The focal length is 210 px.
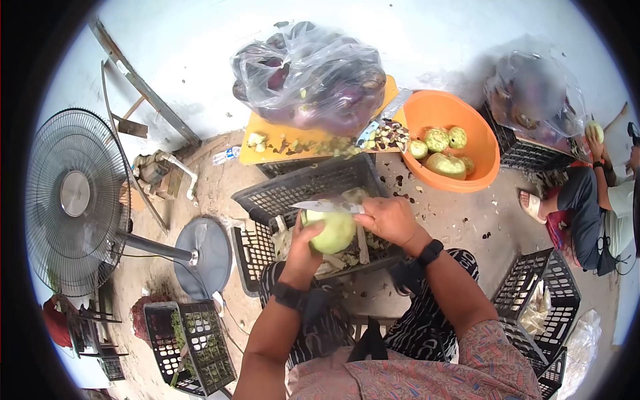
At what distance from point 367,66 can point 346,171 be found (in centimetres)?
34.9

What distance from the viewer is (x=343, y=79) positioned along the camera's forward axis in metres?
0.432

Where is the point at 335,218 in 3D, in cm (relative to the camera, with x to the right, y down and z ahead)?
(-0.5, 1.1, 33.1)

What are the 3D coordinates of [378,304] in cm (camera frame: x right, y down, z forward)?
(15.4, 35.6, 71.7)

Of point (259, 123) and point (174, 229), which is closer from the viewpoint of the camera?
point (259, 123)

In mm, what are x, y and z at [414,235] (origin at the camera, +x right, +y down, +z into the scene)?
(127, 39, 326)

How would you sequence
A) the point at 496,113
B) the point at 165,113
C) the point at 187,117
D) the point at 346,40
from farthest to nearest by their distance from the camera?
the point at 187,117 → the point at 165,113 → the point at 496,113 → the point at 346,40

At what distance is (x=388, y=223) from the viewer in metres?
0.326

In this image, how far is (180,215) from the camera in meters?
0.948

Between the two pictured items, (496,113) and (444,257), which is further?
(496,113)

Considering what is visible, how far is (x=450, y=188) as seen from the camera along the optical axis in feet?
2.168

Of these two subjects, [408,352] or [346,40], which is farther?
[346,40]

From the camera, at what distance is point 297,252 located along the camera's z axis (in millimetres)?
323

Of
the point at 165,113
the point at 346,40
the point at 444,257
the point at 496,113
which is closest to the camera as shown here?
the point at 444,257

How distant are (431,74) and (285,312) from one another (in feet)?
3.573

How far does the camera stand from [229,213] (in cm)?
91.4

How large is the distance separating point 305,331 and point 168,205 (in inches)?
49.26

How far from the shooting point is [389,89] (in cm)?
66.7

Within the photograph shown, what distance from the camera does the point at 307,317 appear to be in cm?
32.7

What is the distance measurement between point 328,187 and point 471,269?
558mm

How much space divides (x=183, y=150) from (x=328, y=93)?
1.298 meters

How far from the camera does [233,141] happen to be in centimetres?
107.1

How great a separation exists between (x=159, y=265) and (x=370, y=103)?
136.7 centimetres
